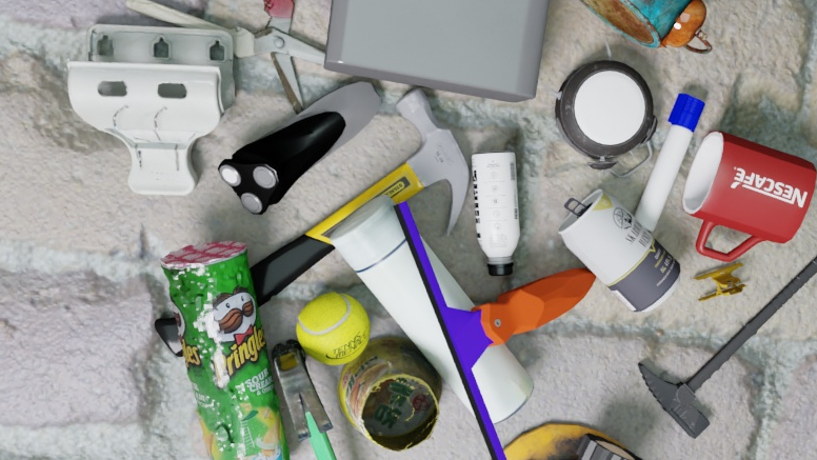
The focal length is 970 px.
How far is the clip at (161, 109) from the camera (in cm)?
82.2
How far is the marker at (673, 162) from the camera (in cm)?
93.4
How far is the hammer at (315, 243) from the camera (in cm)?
88.7
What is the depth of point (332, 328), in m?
0.847
